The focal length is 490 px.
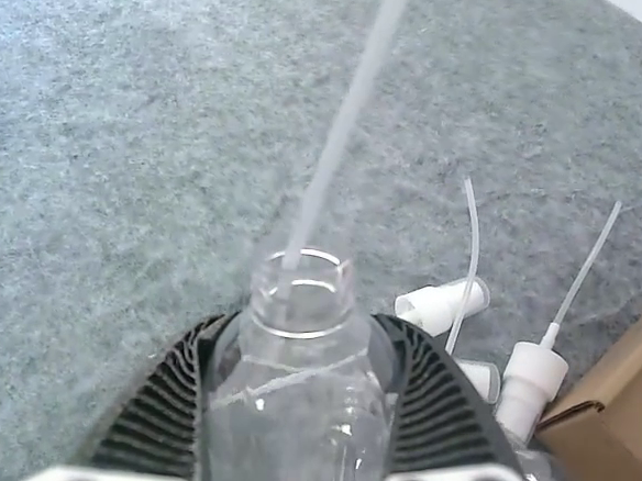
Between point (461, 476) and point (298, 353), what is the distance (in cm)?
4.6

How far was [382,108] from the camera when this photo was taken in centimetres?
32.8

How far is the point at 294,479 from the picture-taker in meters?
0.107

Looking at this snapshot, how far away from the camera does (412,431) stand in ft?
0.293

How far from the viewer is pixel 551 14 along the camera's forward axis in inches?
14.96

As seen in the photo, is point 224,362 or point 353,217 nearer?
point 224,362

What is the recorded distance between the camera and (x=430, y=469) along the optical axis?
81 millimetres

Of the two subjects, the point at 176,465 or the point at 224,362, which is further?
the point at 224,362

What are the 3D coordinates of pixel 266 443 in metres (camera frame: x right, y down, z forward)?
(-0.012, 0.043, 0.106)

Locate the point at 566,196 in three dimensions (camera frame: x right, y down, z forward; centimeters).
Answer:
(14.9, -2.7, 29.9)

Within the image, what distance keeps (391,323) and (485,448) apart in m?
0.045

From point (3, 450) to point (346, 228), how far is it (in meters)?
0.194

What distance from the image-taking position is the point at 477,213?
29.1 centimetres

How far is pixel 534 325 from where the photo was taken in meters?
0.258

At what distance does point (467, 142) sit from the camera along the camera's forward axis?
31.7 centimetres

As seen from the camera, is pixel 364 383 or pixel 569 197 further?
pixel 569 197
